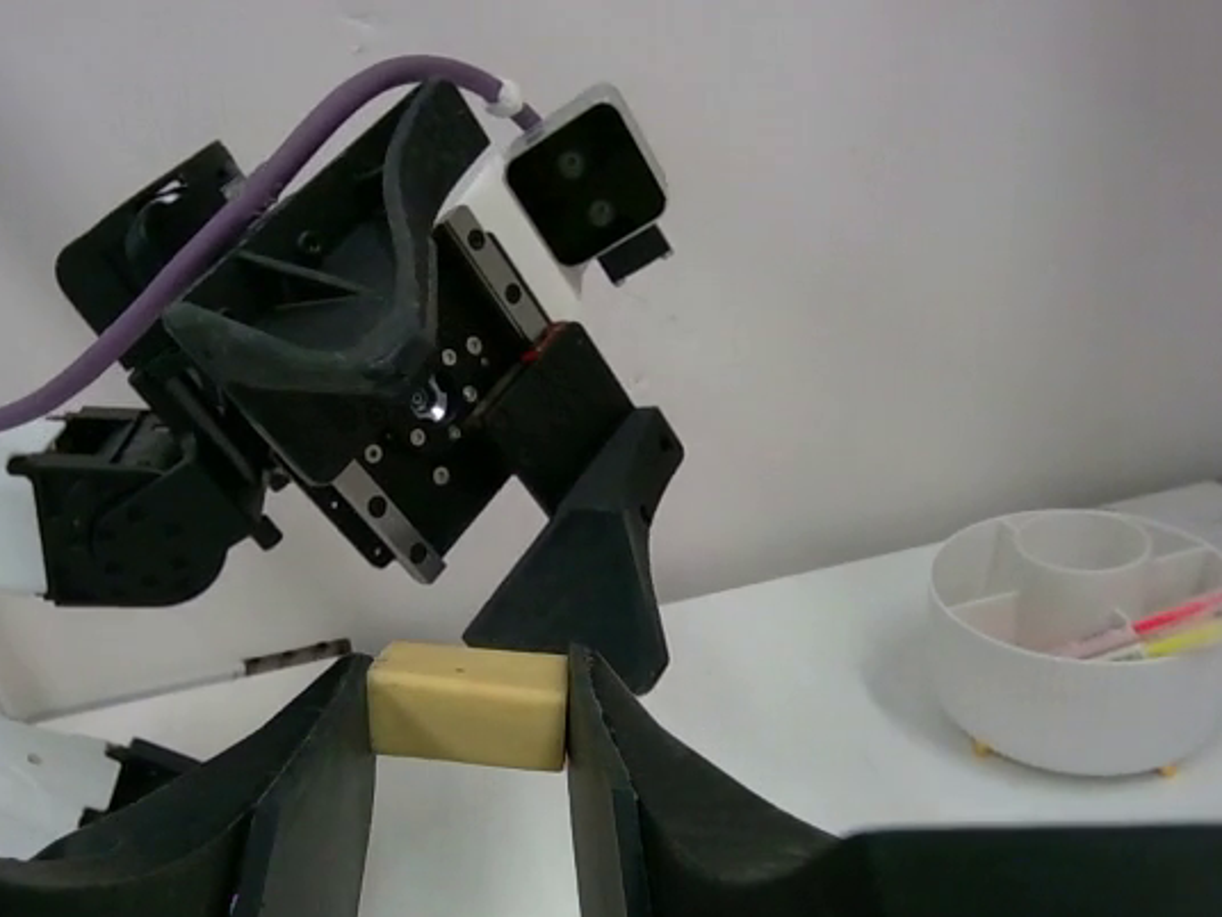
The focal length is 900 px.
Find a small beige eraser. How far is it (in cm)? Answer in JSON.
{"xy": [463, 705], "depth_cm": 13.2}
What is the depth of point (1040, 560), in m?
0.495
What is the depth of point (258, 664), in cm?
76.8
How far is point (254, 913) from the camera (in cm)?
7.2
